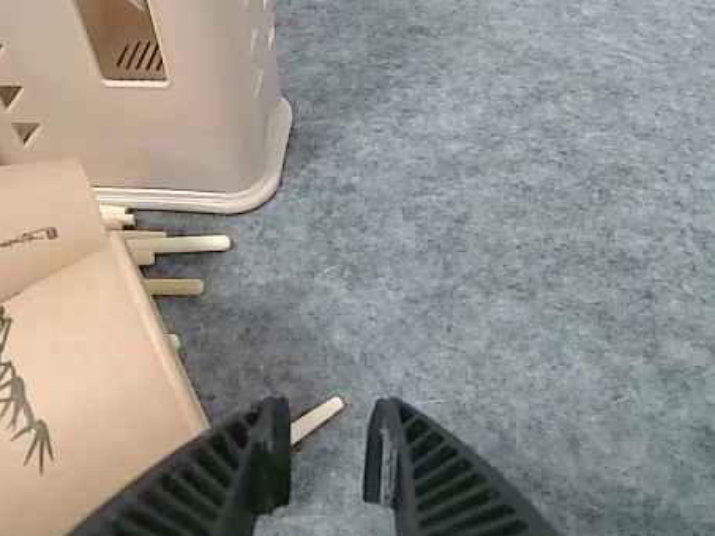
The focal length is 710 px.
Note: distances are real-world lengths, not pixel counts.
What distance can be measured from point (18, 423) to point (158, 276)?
0.116 m

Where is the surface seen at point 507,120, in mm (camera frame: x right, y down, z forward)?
(63, -62, 302)

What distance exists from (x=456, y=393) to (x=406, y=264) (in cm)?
5.4

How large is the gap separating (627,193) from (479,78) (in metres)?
0.089

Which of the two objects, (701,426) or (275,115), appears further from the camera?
(275,115)

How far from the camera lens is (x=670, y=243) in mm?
256

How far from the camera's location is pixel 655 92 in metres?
0.311

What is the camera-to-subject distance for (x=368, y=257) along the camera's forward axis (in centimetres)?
25.6

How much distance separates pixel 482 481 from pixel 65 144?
0.207 meters

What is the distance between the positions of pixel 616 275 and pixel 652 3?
0.591 ft

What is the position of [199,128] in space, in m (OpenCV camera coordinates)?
(-0.054, -0.048, 0.242)

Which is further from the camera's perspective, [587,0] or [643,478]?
[587,0]

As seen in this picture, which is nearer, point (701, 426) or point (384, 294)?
point (701, 426)

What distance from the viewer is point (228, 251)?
0.849 feet

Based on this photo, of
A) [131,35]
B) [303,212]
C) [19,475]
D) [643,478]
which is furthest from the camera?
[131,35]

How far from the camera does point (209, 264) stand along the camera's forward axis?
0.255 m

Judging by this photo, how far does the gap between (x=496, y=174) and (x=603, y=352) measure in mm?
87

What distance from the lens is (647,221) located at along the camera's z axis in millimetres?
263

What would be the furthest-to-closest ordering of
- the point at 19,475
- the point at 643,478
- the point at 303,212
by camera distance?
the point at 303,212 → the point at 643,478 → the point at 19,475

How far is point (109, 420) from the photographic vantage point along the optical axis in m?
0.142

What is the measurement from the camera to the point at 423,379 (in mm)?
223

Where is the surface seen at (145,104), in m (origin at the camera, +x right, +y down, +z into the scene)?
(-0.070, -0.054, 0.235)

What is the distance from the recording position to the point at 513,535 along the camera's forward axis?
90mm
